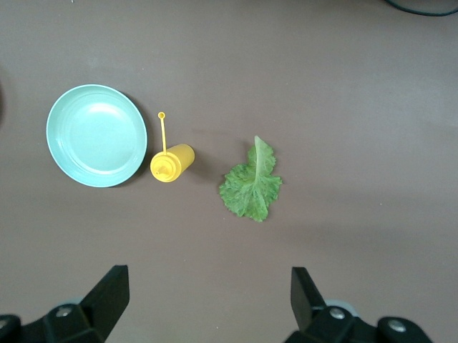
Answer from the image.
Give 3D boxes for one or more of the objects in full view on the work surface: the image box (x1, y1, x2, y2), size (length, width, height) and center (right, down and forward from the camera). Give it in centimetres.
1. yellow sauce bottle: [150, 112, 195, 182], [10.1, 4.7, 15.2], [-9.1, -4.8, 48.0] cm
2. green lettuce leaf: [219, 136, 283, 222], [15.3, 11.0, 3.2], [5.4, 2.5, 54.8] cm
3. turquoise plate: [47, 84, 147, 187], [19.3, 19.2, 2.4], [-25.8, -6.9, 54.9] cm

